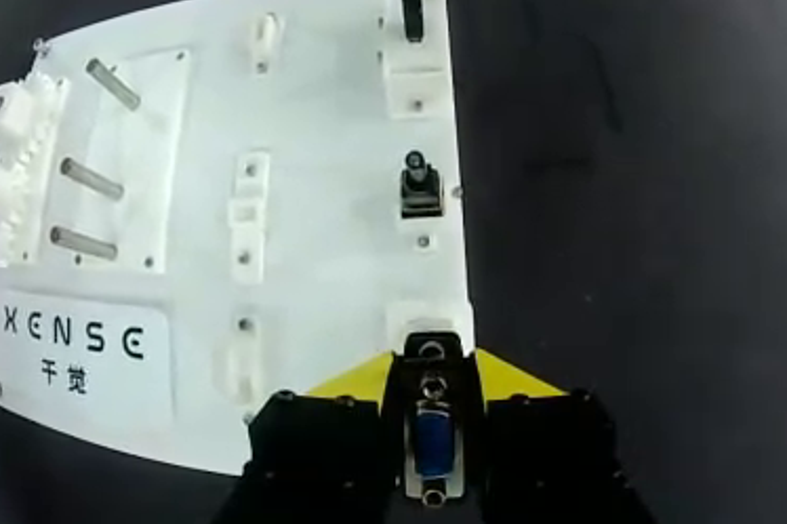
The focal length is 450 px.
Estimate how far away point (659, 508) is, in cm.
16.3
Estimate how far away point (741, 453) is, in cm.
17.1
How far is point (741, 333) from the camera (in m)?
0.189
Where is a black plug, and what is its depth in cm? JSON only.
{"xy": [417, 186], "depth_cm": 16.6}
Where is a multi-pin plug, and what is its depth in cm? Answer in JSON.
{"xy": [430, 447], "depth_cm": 8.7}
